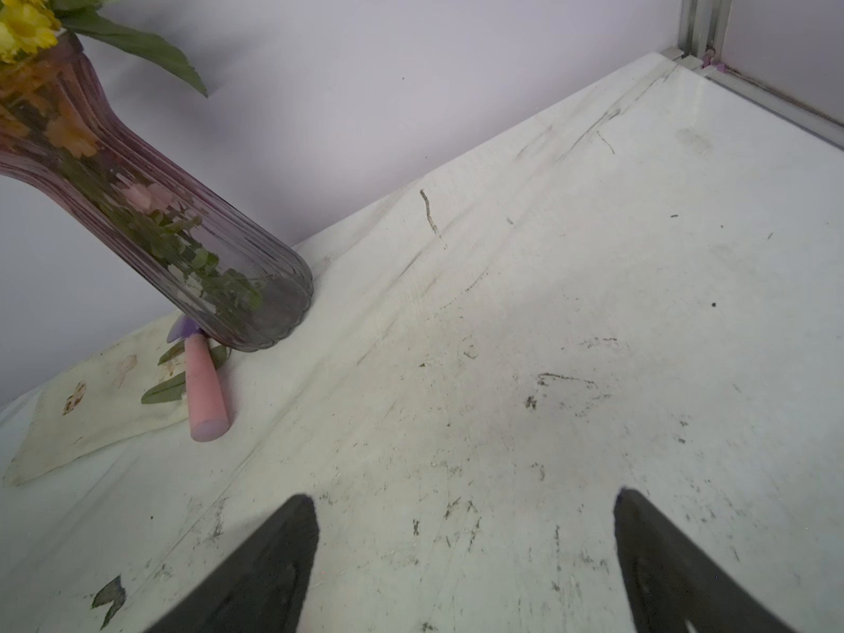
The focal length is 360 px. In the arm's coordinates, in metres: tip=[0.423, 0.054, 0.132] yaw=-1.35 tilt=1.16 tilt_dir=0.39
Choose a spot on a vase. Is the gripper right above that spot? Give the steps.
Vase: at (41, 130)
Going straight down, the gripper lands at: (540, 551)
Error right in the picture: about -0.207 m
Error up in the picture: about 0.173 m
Picture right, in the arm's axes = (cos(yaw), sin(yaw)) = (cos(-1.35), sin(-1.35)) = (0.219, -0.976)
Picture up, in the arm's axes = (-sin(yaw), cos(yaw)) = (0.976, 0.219)
Move = error right * picture right + error up * picture up = -0.207 * (0.219, -0.976) + 0.173 * (0.976, 0.219) = (0.124, 0.240) m
New position = tip + move = (0.423, 0.054) + (0.124, 0.240) = (0.547, 0.294) m
Distance to move = sqrt(0.124^2 + 0.240^2) = 0.270 m
Lined up (within 0.02 m)? 0.270 >= 0.02, so no
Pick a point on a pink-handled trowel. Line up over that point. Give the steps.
Pink-handled trowel: at (207, 412)
Going straight down, the gripper lands at: (540, 551)
Error right in the picture: about -0.248 m
Error up in the picture: about 0.096 m
Picture right, in the arm's axes = (cos(yaw), sin(yaw)) = (cos(-1.35), sin(-1.35)) = (0.219, -0.976)
Picture up, in the arm's axes = (-sin(yaw), cos(yaw)) = (0.976, 0.219)
Move = error right * picture right + error up * picture up = -0.248 * (0.219, -0.976) + 0.096 * (0.976, 0.219) = (0.039, 0.263) m
New position = tip + move = (0.423, 0.054) + (0.039, 0.263) = (0.462, 0.317) m
Distance to move = sqrt(0.039^2 + 0.263^2) = 0.266 m
Lined up before moving (within 0.02 m)? 0.266 >= 0.02, so no
